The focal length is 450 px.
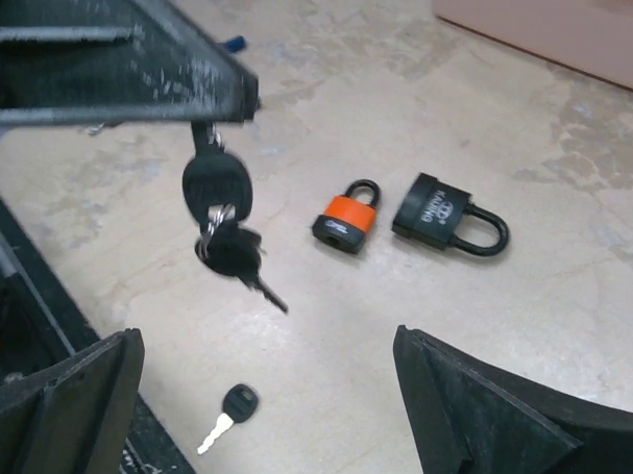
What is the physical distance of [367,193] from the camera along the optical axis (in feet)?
1.42

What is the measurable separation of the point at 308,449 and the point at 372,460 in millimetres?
47

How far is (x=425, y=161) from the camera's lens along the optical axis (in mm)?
438

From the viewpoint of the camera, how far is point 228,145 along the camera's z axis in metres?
0.49

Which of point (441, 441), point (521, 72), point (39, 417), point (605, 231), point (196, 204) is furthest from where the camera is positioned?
point (521, 72)

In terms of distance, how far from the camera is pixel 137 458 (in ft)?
1.14

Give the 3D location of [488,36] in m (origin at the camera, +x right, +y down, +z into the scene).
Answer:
(0.180, -0.211, 0.498)

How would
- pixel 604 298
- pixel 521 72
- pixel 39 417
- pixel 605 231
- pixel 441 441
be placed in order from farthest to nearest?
pixel 521 72, pixel 605 231, pixel 604 298, pixel 441 441, pixel 39 417

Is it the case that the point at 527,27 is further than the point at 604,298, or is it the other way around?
the point at 527,27

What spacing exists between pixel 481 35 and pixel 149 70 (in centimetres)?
46.9

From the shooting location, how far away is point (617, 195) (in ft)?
1.29

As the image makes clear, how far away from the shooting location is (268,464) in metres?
0.33

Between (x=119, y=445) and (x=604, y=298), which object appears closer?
(x=119, y=445)

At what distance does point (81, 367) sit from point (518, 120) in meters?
0.45

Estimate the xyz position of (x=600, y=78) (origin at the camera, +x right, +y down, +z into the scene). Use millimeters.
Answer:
(262, -147, 447)

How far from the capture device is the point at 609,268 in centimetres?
36.5

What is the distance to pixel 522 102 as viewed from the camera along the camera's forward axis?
453mm

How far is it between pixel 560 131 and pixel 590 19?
93mm

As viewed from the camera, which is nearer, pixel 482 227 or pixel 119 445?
pixel 119 445

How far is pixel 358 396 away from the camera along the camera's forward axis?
34.6 cm

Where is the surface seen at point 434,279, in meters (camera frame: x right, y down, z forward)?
(0.096, 0.035, 0.382)

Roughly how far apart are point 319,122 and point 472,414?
42.2 cm

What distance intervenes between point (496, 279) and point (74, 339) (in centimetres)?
38.0
